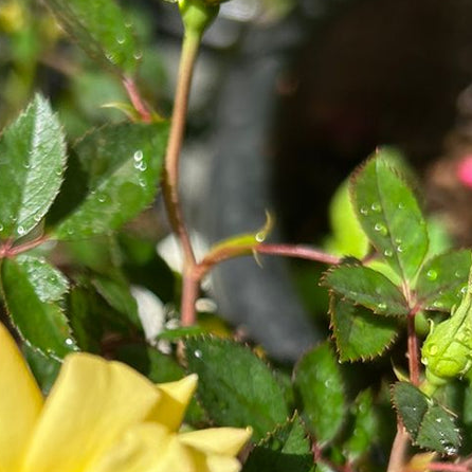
### Measure how far point (48, 454) and the green stem located at (175, 167) are from each other. (Unit: millimetres) Just the number.
73

### Find the distance between the green stem located at (175, 167) and the camera. (Unit: millimetres) Just the number.
269

### Is point (373, 279) more than 360 mm from where the picture was taken? Return a boolean.
False

